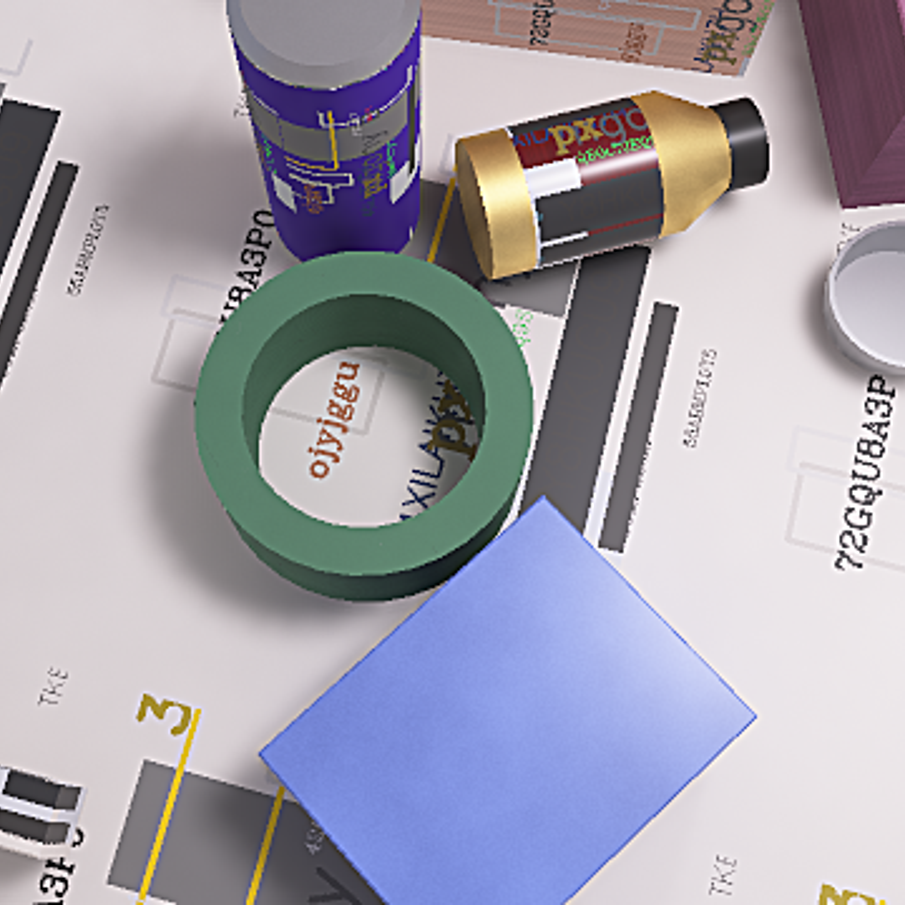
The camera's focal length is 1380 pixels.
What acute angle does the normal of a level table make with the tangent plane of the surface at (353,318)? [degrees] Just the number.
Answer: 0
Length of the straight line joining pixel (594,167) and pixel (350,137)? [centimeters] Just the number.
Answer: 9.5
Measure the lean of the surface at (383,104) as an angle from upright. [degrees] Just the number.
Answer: 0
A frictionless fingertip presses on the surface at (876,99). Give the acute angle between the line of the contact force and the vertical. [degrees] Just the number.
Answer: 90
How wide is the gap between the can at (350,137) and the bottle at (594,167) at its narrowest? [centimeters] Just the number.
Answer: 1.4
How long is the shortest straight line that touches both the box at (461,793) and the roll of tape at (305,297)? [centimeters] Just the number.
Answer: 0.5
